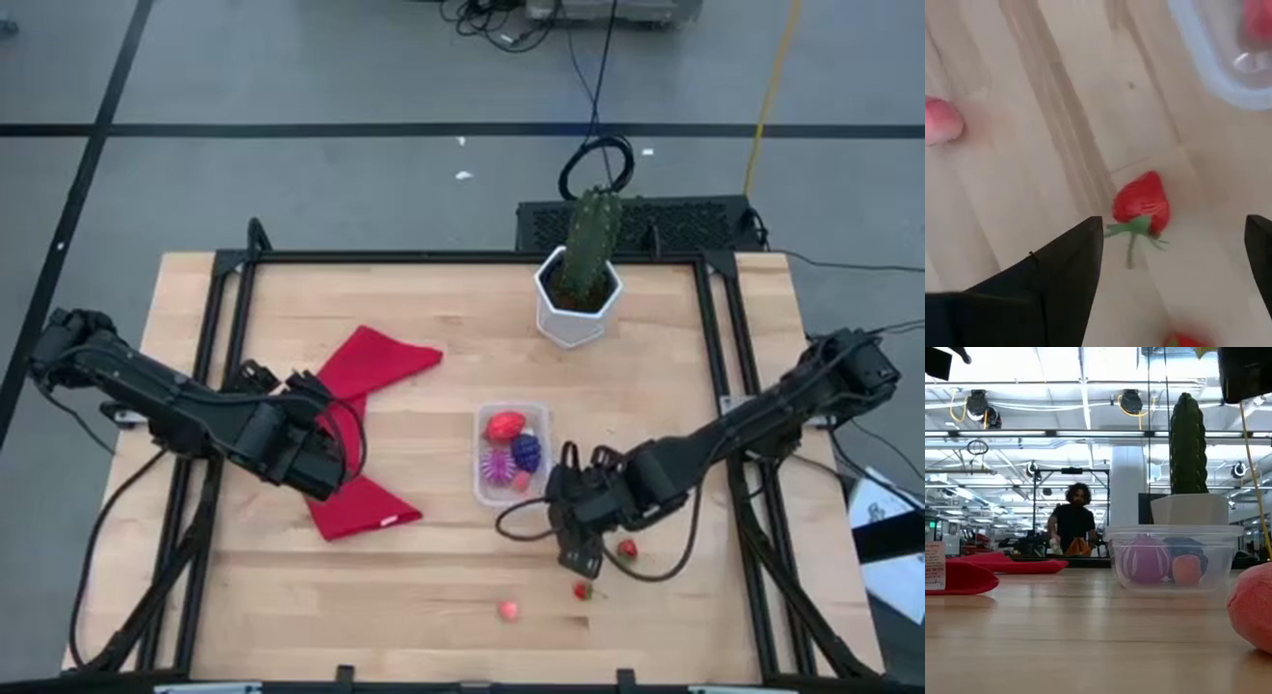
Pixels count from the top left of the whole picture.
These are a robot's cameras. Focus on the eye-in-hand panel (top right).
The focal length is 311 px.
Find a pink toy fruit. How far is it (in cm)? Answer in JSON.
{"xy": [930, 122], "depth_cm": 17.0}
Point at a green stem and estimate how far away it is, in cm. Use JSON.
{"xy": [1140, 225], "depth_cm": 15.6}
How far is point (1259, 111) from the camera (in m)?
0.170
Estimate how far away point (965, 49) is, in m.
0.189
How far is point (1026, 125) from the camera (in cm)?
18.9
